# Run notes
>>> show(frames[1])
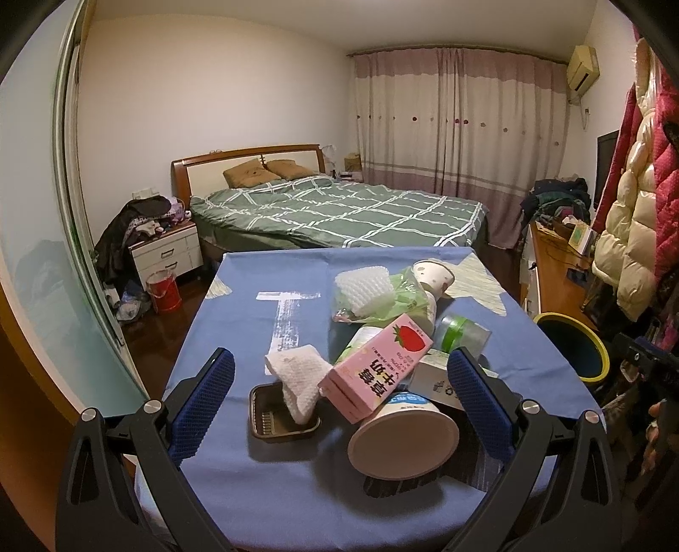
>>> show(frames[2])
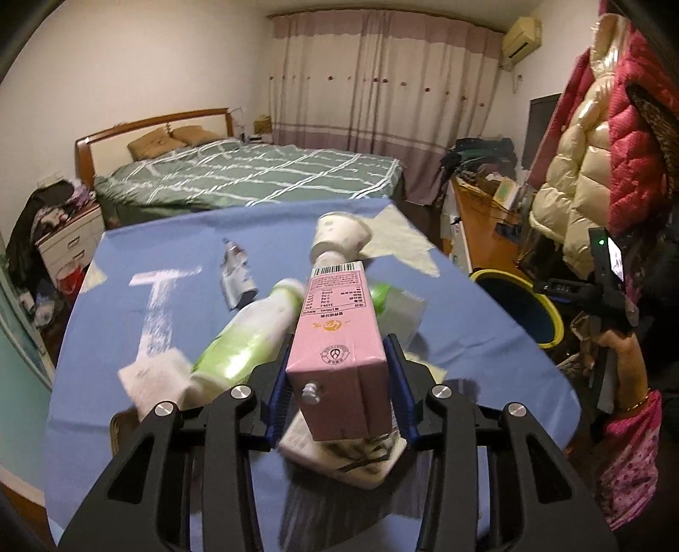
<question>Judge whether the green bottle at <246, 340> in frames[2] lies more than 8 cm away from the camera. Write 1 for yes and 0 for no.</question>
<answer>1</answer>
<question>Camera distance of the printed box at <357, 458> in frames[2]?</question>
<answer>It's roughly 14.0 cm from the lens.</answer>
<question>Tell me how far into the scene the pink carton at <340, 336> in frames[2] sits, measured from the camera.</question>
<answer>I'd say 11.1 cm.</answer>
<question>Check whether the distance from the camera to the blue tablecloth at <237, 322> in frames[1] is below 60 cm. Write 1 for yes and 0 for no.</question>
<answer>1</answer>
